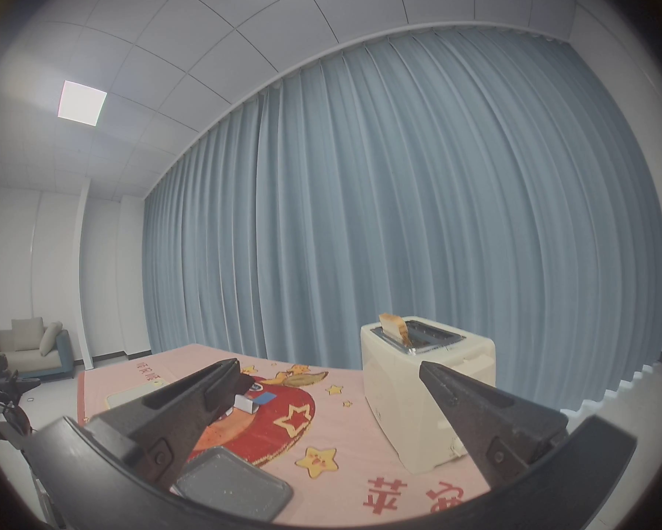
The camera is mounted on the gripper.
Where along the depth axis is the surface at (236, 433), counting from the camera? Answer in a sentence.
I'd say 249 millimeters.

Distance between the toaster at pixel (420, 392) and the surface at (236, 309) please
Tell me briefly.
About 1481 millimeters.

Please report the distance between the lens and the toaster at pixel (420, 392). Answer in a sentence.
Its depth is about 166 millimeters.

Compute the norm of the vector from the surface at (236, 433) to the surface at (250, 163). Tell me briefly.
About 1629 millimeters.

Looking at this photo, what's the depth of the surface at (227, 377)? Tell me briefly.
Depth: 77 millimeters.

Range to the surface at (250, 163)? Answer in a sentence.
The surface at (250, 163) sits about 1350 millimeters away.

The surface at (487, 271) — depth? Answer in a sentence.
The depth is 748 millimeters.

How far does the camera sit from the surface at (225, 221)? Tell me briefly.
Depth: 1462 millimeters.

